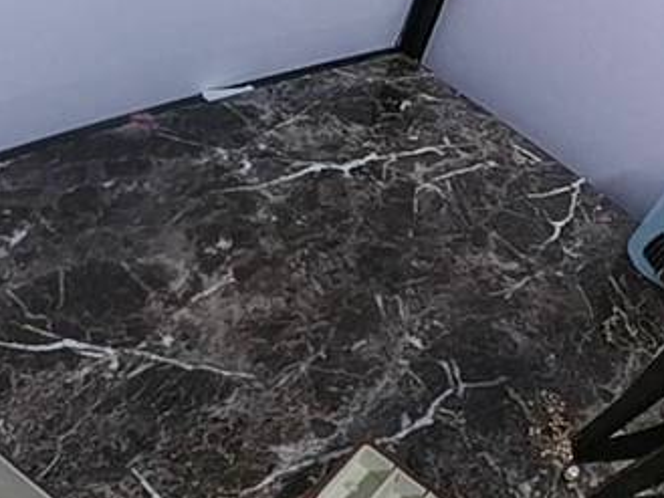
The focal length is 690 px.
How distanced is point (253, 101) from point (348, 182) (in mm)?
144

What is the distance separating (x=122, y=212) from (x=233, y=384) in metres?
0.174

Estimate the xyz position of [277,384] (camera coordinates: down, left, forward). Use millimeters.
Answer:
(89, 35, 450)

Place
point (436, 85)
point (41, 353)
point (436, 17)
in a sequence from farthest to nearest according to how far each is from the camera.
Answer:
point (436, 17) > point (436, 85) > point (41, 353)

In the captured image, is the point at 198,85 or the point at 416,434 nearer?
the point at 416,434

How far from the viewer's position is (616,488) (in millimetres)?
280

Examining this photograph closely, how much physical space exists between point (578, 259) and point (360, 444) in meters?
0.356

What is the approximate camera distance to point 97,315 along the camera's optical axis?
1.459 ft

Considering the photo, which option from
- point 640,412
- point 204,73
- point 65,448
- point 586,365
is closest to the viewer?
point 640,412

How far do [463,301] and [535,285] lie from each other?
0.299ft

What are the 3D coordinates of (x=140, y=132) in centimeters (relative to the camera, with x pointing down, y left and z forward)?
(-10.6, 17.4, 60.6)

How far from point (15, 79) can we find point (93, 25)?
0.275ft

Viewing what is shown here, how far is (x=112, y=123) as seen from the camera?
1.983 ft

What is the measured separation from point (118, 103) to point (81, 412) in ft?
1.137

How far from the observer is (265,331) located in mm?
481

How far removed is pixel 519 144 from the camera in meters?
0.803

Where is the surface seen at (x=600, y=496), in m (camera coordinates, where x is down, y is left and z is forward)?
(0.112, -0.122, 0.285)

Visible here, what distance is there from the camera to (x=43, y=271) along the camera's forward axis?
45.8 cm

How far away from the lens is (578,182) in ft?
2.537

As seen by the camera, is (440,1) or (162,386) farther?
(440,1)

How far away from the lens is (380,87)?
80.0 cm

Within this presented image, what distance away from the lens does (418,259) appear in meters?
0.586

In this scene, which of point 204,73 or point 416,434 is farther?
point 204,73
